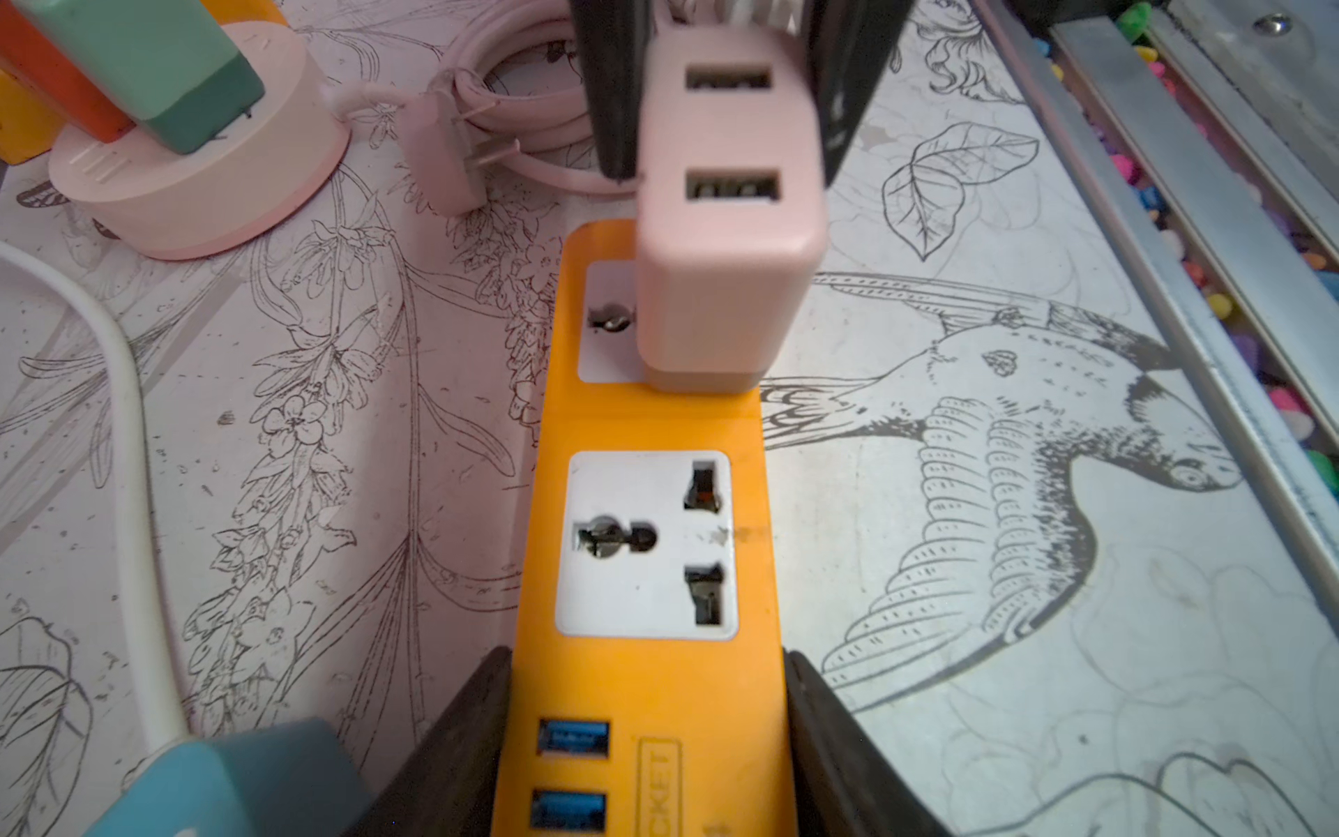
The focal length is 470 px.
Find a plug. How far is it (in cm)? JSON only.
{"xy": [732, 207], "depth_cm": 6.2}
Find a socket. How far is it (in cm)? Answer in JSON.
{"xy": [648, 550], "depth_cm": 8.8}
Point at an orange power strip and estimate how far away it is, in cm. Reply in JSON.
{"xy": [648, 739], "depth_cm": 7.6}
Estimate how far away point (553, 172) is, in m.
0.173
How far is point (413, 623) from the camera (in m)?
0.120
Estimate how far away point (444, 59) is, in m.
0.192
